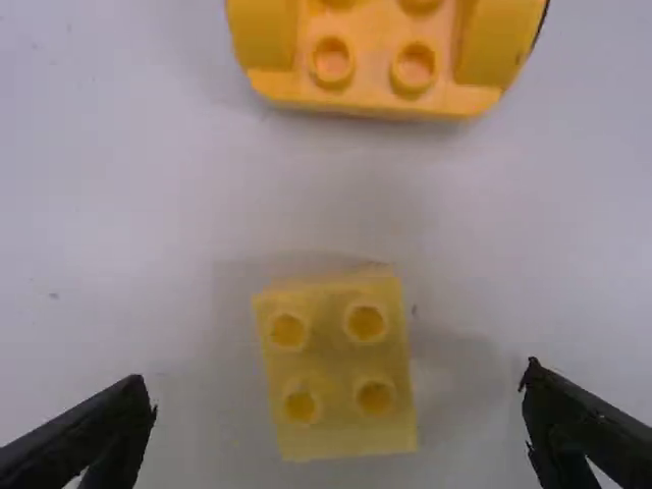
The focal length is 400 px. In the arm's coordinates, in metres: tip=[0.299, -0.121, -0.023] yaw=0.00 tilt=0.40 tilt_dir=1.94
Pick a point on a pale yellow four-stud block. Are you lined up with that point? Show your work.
Pale yellow four-stud block: at (335, 357)
Spot straight below the gripper: (336, 392)
Error right in the picture ≈ 0.001 m
Error up in the picture ≈ 0.012 m
Picture right, in the arm's axes = (cos(yaw), sin(yaw)) = (cos(0.00), sin(0.00)) = (1.000, 0.000)
Picture up, in the arm's axes = (-sin(yaw), cos(yaw)) = (0.000, 1.000)
Move = error right × picture right + error up × picture up = 0.001 × (1.000, 0.000) + 0.012 × (0.000, 1.000) = (0.001, 0.012) m
Goal = tip + move = (0.299, -0.121) + (0.001, 0.012) = (0.300, -0.109) m
Distance to move = √(0.001² + 0.012²) = 0.012 m
Lined up (within 0.02 m)? 0.012 < 0.02, so yes
